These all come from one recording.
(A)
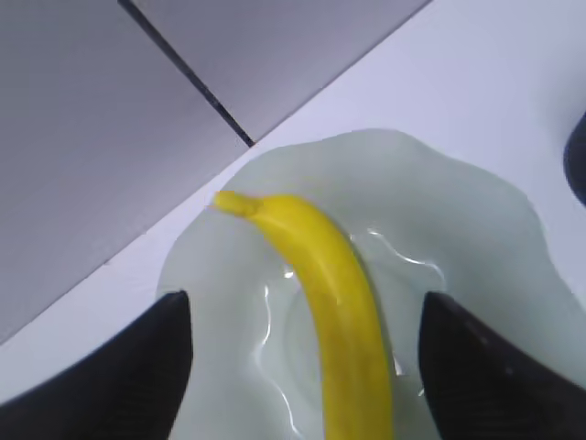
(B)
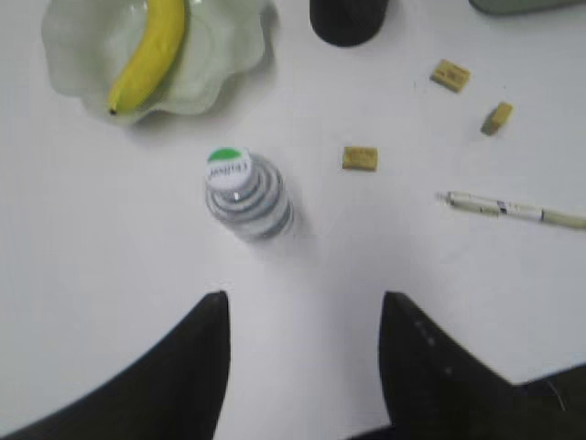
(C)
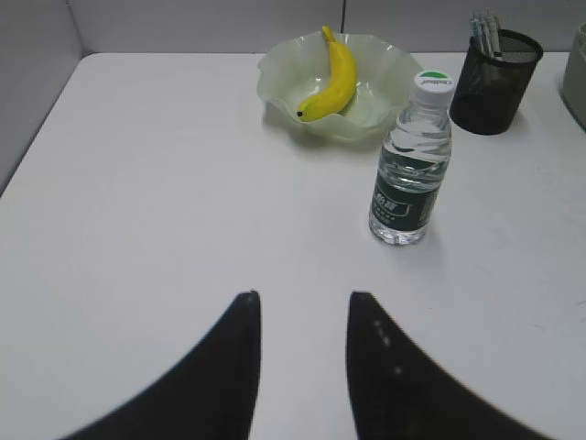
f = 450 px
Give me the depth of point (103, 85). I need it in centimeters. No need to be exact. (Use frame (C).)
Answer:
64 centimeters
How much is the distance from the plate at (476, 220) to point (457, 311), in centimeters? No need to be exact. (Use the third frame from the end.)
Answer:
13 centimeters
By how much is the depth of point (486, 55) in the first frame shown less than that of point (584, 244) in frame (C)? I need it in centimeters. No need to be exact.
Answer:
16 centimeters
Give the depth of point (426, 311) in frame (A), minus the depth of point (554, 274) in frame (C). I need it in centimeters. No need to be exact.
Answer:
-32 centimeters
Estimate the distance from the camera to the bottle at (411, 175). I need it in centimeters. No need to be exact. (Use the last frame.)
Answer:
38 centimeters
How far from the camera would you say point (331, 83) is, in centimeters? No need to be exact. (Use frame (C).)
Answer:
59 centimeters
